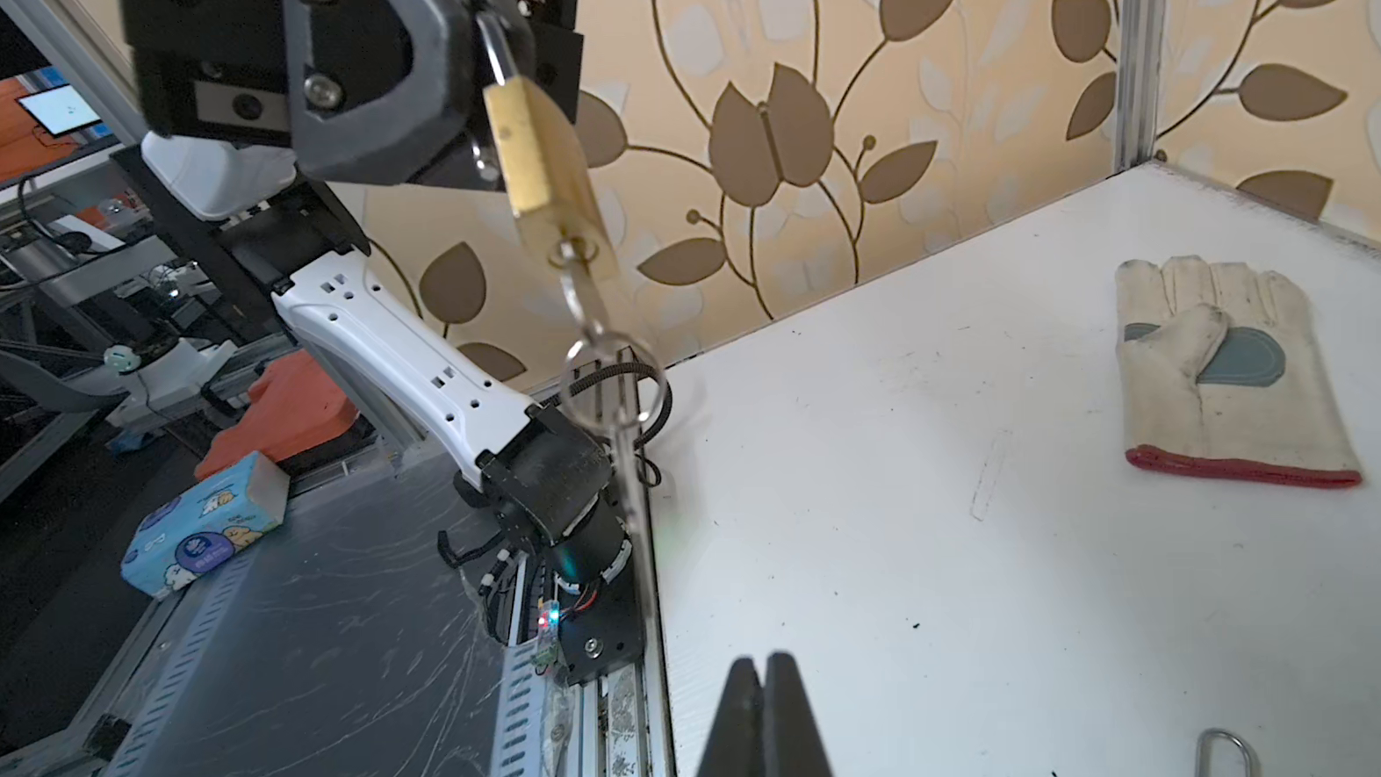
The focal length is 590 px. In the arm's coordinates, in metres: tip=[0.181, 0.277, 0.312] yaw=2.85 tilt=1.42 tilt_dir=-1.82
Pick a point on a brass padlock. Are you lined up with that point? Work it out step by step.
Brass padlock: at (541, 148)
Where the gripper would land if lowered straight down: (759, 687)
Offset right in the image ≈ -0.013 m
Offset up in the image ≈ 0.041 m
Image right, in the arm's axes = (cos(yaw), sin(yaw)) = (cos(2.85), sin(2.85)) = (-0.958, 0.287)
Image up, in the arm's axes = (-sin(yaw), cos(yaw)) = (-0.287, -0.958)
Move = offset right × image right + offset up × image up = -0.013 × (-0.958, 0.287) + 0.041 × (-0.287, -0.958) = (0.001, -0.043) m
New position = tip + move = (0.181, 0.277) + (0.001, -0.043) = (0.182, 0.234) m
Length of the move = √(0.001² + (-0.043)²) = 0.043 m
Lined up (within 0.02 m)? 0.043 ≥ 0.02, so no
